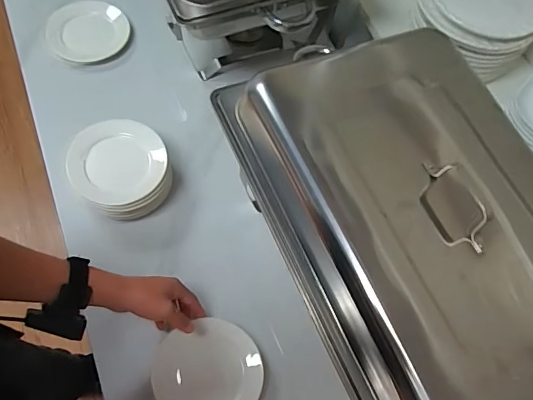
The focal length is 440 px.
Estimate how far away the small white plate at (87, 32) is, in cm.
87.0
